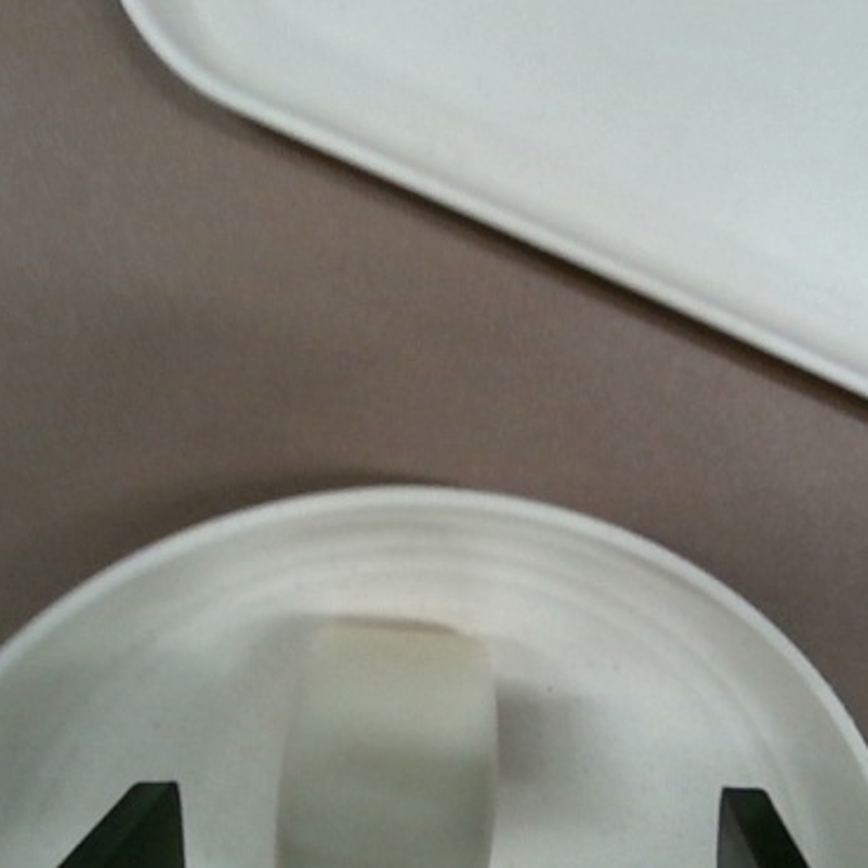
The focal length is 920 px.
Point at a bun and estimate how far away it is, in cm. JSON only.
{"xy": [380, 796], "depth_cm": 14.4}
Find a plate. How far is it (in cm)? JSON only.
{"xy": [97, 701], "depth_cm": 16.8}
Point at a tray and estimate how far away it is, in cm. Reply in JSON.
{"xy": [760, 135], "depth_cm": 17.4}
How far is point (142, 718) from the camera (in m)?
0.173
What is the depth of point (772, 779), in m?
0.184
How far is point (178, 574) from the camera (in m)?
0.160
